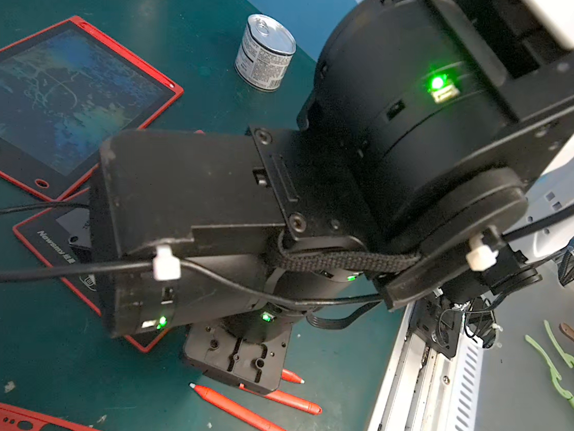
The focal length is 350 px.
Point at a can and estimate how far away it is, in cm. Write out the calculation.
Position in the image: (267, 48)
Edge pixels: (240, 45), (290, 60)
Size in pixels = √((290 - 240)² + (60 - 45)²) = 52 px
Actual size ≈ 7.1 cm
Distance from the camera = focal length × actual size / size in pixels = 350 × 7.1 / 52 = 47.8 cm
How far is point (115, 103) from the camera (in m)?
0.379
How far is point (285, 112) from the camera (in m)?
0.513
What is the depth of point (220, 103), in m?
0.456
